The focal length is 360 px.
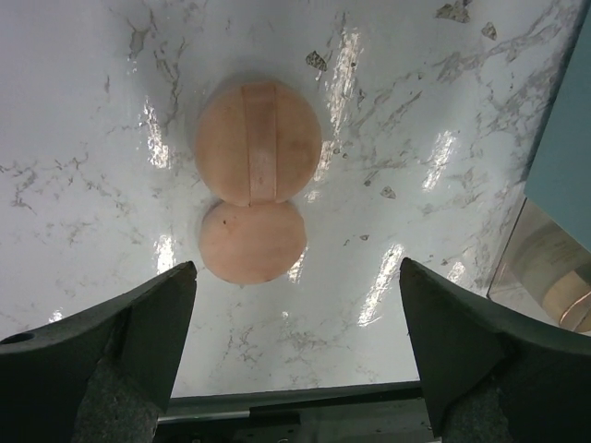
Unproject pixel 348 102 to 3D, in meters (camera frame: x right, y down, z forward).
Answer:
(0.023, -0.057, 0.170)

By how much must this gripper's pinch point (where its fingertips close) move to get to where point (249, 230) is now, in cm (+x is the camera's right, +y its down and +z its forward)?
(-2.5, -1.5, 4.1)

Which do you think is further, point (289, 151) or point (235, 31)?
point (289, 151)

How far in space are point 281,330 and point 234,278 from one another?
83 mm

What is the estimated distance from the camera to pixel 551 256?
9.27 inches

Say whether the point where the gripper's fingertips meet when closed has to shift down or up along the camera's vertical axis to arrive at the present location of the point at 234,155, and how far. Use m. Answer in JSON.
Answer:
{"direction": "up", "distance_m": 0.048}

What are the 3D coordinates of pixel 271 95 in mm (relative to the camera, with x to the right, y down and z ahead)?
(-12, -54, 153)

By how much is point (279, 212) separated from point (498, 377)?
0.132 m

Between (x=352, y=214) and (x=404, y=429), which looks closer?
(x=352, y=214)

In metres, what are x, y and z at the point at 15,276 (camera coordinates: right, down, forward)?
(-0.158, 0.029, 0.198)

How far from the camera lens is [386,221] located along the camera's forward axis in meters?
0.221

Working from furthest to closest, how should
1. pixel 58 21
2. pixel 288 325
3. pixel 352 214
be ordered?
1. pixel 288 325
2. pixel 352 214
3. pixel 58 21

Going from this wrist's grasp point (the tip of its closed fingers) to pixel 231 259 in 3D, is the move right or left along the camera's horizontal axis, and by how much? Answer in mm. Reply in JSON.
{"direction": "left", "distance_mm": 36}

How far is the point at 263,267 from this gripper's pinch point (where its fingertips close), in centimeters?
6.2

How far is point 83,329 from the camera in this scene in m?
0.080

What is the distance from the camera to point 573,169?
180 millimetres

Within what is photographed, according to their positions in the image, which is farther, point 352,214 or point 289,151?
point 352,214

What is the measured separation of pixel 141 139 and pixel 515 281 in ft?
0.936

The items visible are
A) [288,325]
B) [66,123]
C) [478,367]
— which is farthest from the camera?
[288,325]

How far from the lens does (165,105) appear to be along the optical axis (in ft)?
0.513

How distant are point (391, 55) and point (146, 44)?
0.102 meters

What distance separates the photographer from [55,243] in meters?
0.189

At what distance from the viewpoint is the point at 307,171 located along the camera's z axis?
17.3 centimetres

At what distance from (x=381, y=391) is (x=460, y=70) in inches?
12.43

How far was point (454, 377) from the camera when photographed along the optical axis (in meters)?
0.096

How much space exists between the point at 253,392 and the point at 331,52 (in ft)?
0.932

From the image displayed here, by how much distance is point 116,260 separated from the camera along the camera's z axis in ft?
0.667
